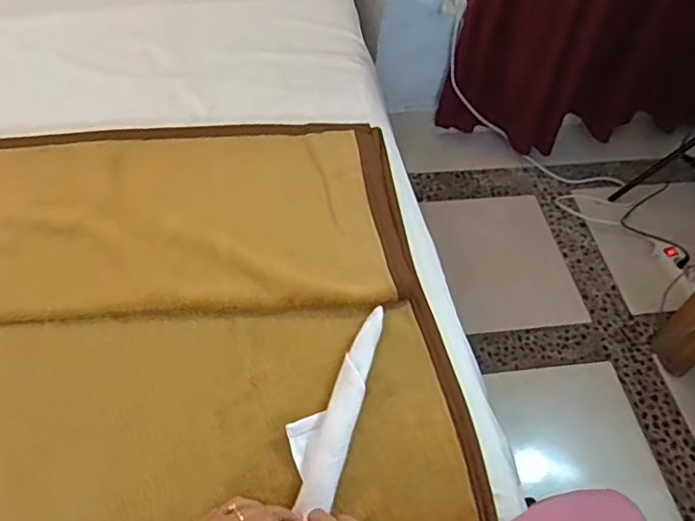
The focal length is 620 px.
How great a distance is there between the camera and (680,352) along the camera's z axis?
52.20 inches

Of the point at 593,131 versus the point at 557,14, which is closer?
the point at 557,14

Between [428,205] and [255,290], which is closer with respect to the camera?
[255,290]

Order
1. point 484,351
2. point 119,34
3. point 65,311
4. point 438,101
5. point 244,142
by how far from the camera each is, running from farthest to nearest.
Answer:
point 438,101
point 484,351
point 119,34
point 244,142
point 65,311

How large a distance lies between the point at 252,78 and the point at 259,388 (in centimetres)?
53.6

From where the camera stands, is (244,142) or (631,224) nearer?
(244,142)

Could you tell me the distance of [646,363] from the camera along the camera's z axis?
1.382m

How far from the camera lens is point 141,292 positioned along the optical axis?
0.732 m

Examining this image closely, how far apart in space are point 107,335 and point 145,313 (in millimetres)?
48

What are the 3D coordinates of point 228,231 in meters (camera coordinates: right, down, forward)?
(-0.151, -0.036, 0.785)

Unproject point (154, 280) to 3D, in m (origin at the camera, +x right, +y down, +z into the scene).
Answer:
(-0.232, 0.024, 0.740)

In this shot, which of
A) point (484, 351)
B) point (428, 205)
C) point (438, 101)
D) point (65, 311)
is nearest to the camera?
point (65, 311)

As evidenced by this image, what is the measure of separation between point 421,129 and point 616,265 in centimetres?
62.3

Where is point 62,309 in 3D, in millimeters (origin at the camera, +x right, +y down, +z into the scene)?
(-333, 57, 714)

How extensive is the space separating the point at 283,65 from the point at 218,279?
0.433 meters

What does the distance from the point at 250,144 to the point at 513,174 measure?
104.5 cm

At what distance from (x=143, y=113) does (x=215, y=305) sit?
0.395m

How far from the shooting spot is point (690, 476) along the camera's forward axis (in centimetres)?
123.2

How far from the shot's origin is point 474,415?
27.35 inches

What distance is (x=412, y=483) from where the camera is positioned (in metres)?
0.645

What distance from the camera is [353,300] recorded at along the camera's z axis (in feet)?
2.425

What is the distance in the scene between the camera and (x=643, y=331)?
1.449 meters

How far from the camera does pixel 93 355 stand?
687mm
